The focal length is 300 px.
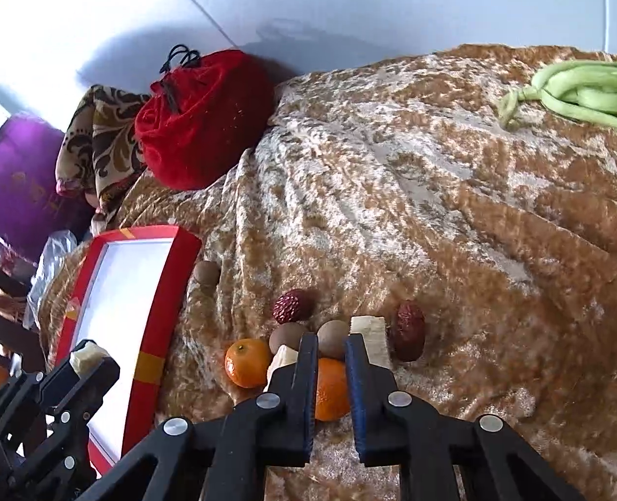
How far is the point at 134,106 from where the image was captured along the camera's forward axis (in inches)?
15.70

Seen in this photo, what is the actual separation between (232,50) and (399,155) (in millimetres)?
239

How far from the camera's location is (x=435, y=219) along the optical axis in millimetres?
155

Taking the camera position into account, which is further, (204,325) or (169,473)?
(204,325)

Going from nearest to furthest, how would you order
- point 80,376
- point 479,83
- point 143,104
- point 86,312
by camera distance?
point 80,376, point 479,83, point 86,312, point 143,104

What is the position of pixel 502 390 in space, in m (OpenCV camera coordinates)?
(0.092, 0.067, 0.111)

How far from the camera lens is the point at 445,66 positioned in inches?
8.25

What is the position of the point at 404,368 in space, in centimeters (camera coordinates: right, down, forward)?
(5.1, 6.3, 14.7)

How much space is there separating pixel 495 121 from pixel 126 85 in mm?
587

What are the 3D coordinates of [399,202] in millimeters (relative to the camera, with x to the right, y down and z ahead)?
(52, -28, 167)

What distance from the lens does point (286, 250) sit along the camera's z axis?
217mm

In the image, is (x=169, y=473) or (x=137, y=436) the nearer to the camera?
(x=169, y=473)

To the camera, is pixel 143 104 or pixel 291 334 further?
pixel 143 104

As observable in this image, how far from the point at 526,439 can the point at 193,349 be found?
236 millimetres

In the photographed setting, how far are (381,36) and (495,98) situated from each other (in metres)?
0.13

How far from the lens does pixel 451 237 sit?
0.478 feet

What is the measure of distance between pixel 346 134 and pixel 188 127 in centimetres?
14.8

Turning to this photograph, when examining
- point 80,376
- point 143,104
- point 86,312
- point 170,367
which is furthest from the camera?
point 143,104

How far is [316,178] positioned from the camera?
225mm

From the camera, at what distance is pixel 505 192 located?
0.14 metres

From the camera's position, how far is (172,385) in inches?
8.75

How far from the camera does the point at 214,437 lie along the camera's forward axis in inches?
2.57

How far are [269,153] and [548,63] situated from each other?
27.0cm
